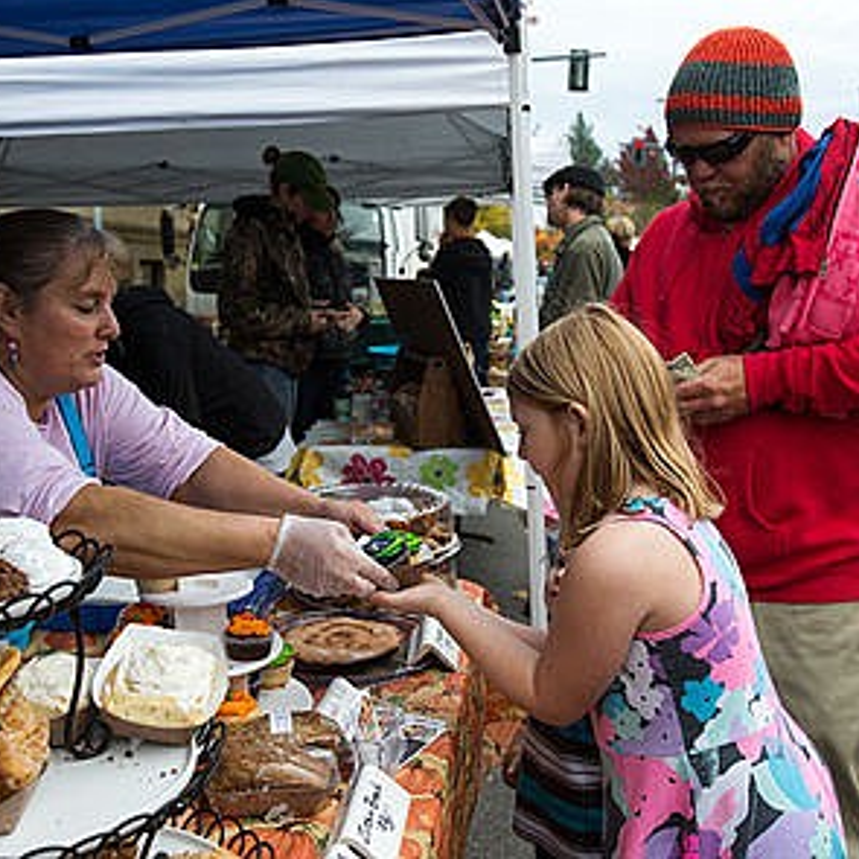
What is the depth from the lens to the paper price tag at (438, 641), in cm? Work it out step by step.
Opposite edges: (415, 644), (464, 658)
Physical span across the line of sight: about 10.4 cm
Span in the image = sqrt((464 - 415)^2 + (658 - 644)^2) = 51 px
Focal length: about 1070 px
Distance from the camera = focal length * physical span / span in the image = 1070 * 10.4 / 51 = 218.2 cm
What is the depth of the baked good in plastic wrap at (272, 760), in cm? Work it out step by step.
Opposite edges: (207, 783), (340, 783)
Physical span across the line of sight: about 19.3 cm
Span in the image = 340 - 207 = 133 px
Distance from the camera = focal length * physical span / span in the image = 1070 * 19.3 / 133 = 155.3 cm
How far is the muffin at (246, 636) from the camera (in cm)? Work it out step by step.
Opposite edges: (248, 612), (248, 661)
Physical span across the line of sight: about 8.5 cm
Span in the image = 661 - 612 = 49 px
Distance from the camera = focal length * physical span / span in the image = 1070 * 8.5 / 49 = 185.6 cm
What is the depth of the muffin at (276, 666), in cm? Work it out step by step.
Opposite edges: (291, 644), (259, 688)
Physical span across the line of sight: about 9.5 cm
Span in the image = sqrt((291 - 259)^2 + (688 - 644)^2) = 54 px
Distance from the camera = focal length * physical span / span in the image = 1070 * 9.5 / 54 = 188.2 cm
